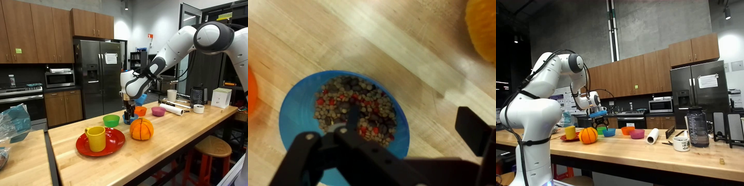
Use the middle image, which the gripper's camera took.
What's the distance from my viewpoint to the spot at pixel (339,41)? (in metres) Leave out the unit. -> 0.194
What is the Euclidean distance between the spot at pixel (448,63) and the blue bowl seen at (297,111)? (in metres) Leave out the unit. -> 0.159
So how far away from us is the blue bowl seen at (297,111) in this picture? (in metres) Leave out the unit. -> 0.197
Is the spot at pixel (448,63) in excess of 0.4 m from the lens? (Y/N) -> N
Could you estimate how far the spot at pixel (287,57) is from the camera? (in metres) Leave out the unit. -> 0.208
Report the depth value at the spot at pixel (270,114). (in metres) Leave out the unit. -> 0.235
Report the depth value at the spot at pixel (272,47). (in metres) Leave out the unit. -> 0.208
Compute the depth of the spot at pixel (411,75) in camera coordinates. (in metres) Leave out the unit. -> 0.192
